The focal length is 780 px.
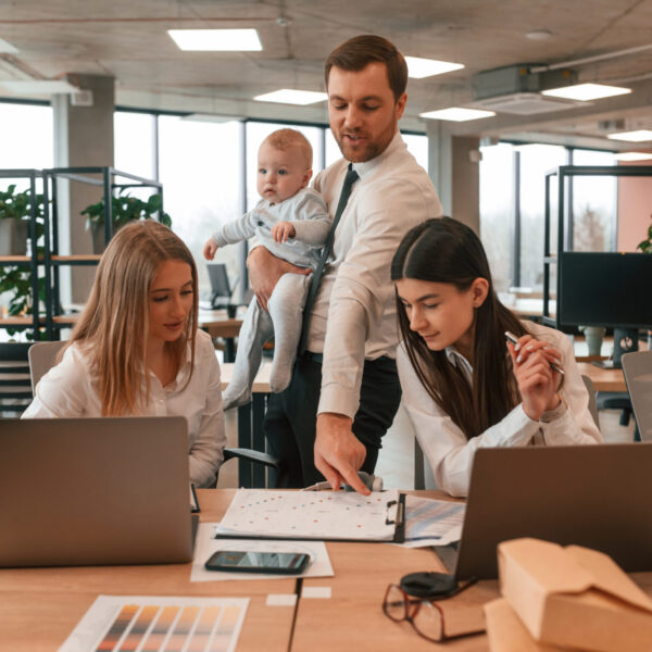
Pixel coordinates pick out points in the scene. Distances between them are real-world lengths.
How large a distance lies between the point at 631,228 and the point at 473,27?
7510 millimetres

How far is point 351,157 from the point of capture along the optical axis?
74.8 inches

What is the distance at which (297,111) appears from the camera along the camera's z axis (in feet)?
33.3

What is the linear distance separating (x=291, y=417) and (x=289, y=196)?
0.84 m

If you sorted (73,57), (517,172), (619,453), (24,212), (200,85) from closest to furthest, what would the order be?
(619,453)
(24,212)
(73,57)
(200,85)
(517,172)

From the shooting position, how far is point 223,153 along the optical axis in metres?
10.3

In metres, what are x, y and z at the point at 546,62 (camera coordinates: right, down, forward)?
(2.18, -2.61, 7.77)

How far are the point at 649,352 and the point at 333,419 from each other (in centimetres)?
131

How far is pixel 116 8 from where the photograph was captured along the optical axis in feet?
19.4

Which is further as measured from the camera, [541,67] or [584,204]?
[584,204]

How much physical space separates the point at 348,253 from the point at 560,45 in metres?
6.11

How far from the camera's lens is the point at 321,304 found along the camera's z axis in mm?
2020

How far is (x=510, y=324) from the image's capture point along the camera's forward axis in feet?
5.94

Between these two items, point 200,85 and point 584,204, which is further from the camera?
point 584,204

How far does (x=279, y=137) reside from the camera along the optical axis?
2.62 meters

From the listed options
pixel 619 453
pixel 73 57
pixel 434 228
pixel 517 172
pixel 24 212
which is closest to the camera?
pixel 619 453

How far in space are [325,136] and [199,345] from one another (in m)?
9.24

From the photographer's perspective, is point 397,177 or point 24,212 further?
point 24,212

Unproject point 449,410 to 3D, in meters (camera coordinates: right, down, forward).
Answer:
(0.28, 0.19, 1.75)

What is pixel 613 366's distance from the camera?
3.68m

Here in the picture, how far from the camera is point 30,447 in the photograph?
3.79ft

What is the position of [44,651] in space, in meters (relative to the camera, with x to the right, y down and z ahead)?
(-0.35, 0.40, 0.97)

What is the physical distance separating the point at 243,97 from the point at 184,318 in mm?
7992
